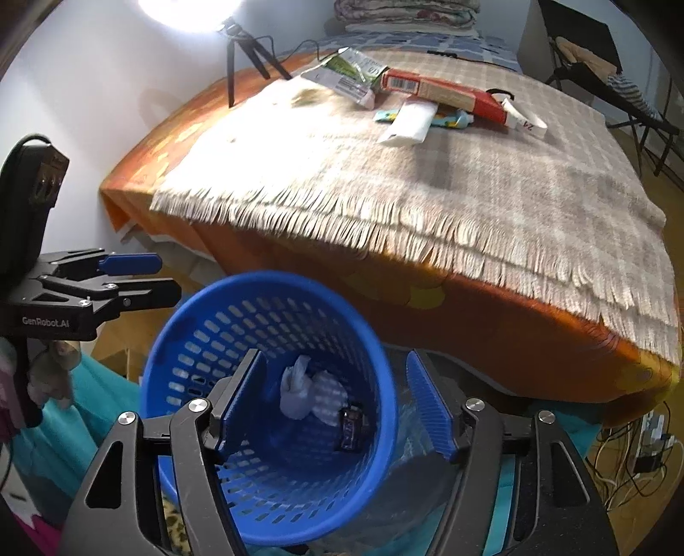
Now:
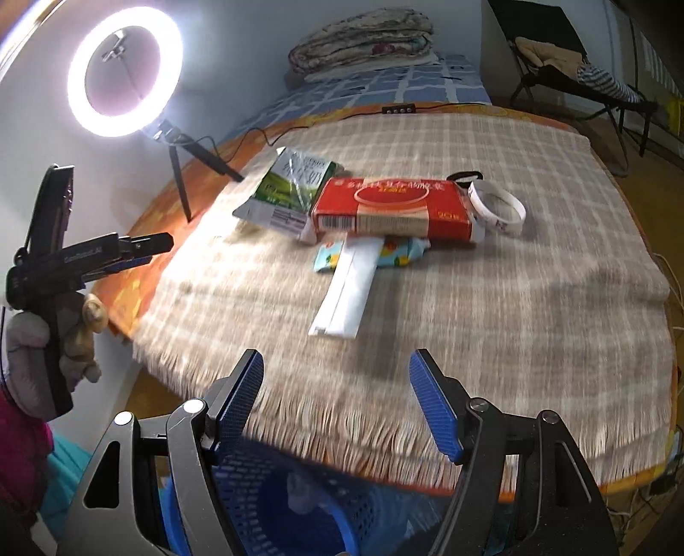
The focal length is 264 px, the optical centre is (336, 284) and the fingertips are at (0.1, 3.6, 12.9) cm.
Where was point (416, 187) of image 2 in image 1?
[462, 86]
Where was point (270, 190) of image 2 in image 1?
[338, 66]
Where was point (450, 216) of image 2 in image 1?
[491, 103]
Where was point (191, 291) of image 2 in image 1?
[236, 141]
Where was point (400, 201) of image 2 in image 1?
[452, 86]
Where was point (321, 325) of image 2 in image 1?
[392, 132]
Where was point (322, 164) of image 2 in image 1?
[379, 65]
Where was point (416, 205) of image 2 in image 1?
[465, 91]
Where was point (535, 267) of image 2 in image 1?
[555, 157]
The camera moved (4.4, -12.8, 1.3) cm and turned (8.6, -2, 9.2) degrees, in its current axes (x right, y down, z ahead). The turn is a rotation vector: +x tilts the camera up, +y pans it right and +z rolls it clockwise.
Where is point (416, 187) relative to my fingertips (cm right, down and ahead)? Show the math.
Same point in image 1: (462, 86)
Lens distortion: too large to triangulate
Depth ≈ 23.6 cm
Right of the camera ≈ 7.7 cm
Down from the camera ≈ -9.4 cm
From the fingertips = (right, down, depth) - fingertips = (7.7, -9.4, 23.6) - (0.1, 3.6, 12.9) = (7.6, -13.0, 10.7) cm
If I closed now, would that point be between the fingertips? no
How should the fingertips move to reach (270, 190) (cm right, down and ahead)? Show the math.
Same point in image 1: (338, 66)
Lens distortion: too large to triangulate
Depth ≈ 27.2 cm
Right of the camera ≈ -7.3 cm
Down from the camera ≈ -10.4 cm
From the fingertips = (right, down, depth) - fingertips = (-7.3, -10.4, 27.2) - (0.1, 3.6, 12.9) = (-7.4, -14.0, 14.3) cm
If I closed now, would that point be between the fingertips? no
